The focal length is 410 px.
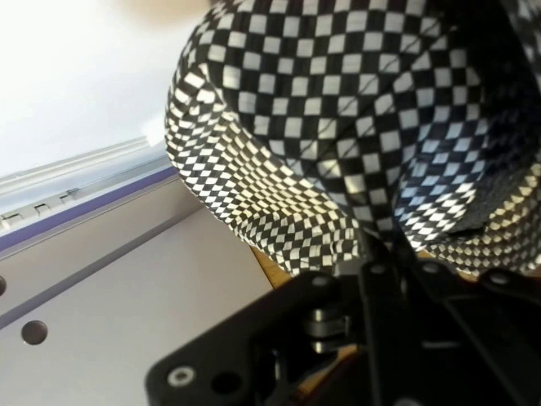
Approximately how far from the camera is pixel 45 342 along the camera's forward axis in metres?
1.09

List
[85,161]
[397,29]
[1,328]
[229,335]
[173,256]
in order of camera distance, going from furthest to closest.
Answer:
[173,256] → [1,328] → [85,161] → [397,29] → [229,335]

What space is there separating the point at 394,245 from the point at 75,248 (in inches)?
49.07

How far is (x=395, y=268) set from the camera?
0.13m

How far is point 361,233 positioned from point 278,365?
2.49 inches

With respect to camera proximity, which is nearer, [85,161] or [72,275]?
[85,161]

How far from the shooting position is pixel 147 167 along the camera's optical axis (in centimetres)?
81.4

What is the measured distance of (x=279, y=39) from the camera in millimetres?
133

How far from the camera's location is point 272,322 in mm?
101

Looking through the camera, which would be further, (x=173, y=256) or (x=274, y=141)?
(x=173, y=256)

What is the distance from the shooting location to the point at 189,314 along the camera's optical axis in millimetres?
1479

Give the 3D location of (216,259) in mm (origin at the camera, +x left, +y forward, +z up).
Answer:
(215, 1678, -225)

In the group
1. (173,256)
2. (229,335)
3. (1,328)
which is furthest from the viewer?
(173,256)

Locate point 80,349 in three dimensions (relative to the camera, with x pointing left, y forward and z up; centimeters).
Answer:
(50.5, 115.4, -39.2)

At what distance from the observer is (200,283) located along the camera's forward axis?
5.145ft

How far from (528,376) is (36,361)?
122.4 cm

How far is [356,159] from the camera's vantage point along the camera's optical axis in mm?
127

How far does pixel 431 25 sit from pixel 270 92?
5.3 centimetres

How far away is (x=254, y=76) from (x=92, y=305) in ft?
4.05

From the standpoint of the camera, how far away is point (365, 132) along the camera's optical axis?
4.92 inches

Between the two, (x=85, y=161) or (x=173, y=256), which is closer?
(x=85, y=161)

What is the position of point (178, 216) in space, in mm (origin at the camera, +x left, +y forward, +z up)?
(343, 1588, -52)

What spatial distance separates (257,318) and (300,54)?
0.08 metres
